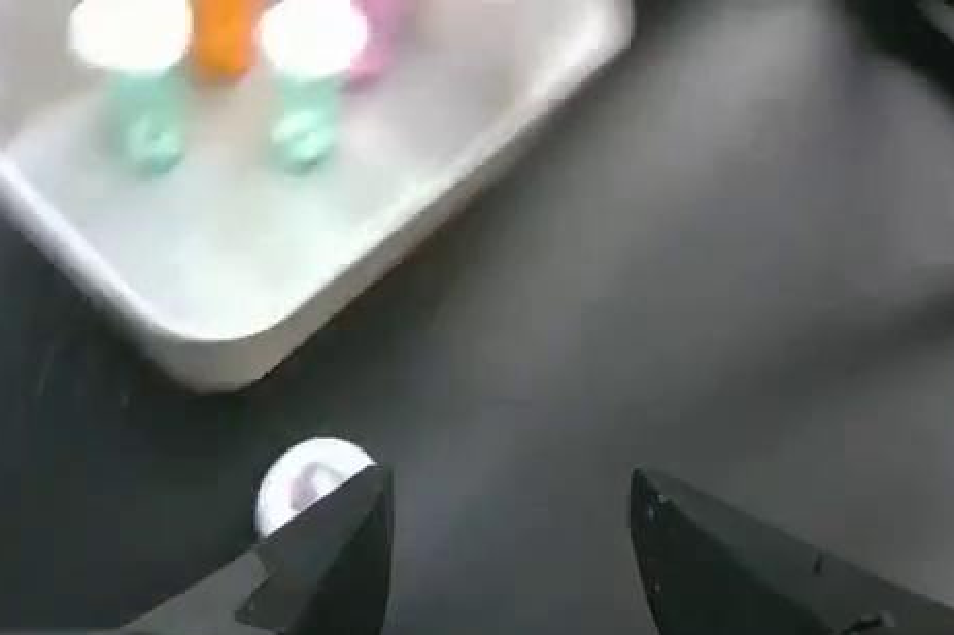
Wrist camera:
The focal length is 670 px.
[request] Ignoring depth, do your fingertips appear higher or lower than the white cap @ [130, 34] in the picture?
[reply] Lower.
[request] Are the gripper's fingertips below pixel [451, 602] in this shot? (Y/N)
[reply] N.
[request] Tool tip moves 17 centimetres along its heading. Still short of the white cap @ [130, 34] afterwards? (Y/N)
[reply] N.
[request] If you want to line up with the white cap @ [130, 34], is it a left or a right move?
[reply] Left.
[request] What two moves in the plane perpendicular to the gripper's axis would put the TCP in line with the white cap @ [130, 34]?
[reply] Left: 10.9 centimetres, up: 8.5 centimetres.
